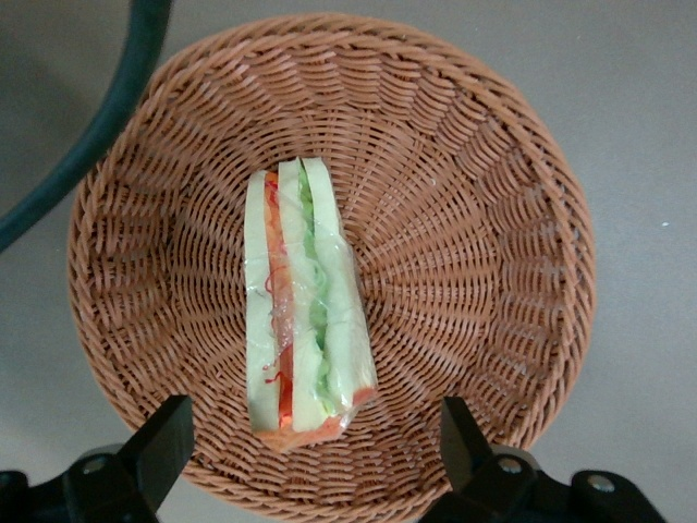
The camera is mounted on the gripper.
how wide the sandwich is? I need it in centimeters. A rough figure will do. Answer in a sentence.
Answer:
I'd estimate 5 centimeters.
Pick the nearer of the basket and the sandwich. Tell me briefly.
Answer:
Going with the sandwich.
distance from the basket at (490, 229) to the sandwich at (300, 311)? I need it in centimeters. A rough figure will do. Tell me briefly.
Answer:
14 centimeters or so.
